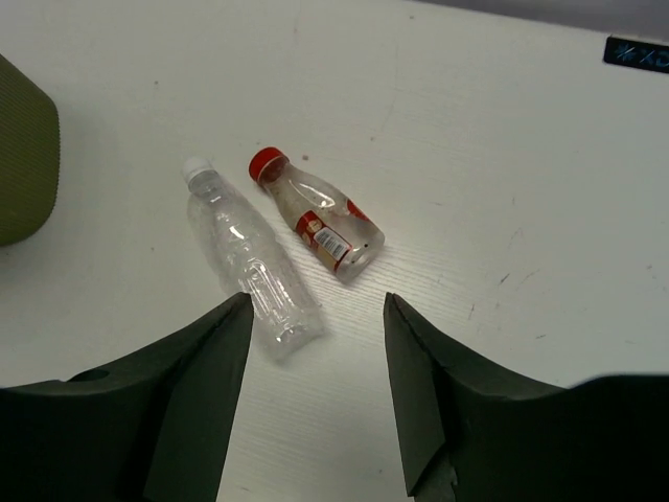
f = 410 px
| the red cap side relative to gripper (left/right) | left |
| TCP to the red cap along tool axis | 9.8 in |
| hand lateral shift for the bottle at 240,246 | left by 3.2 in |
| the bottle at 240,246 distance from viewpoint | 14.9 in |
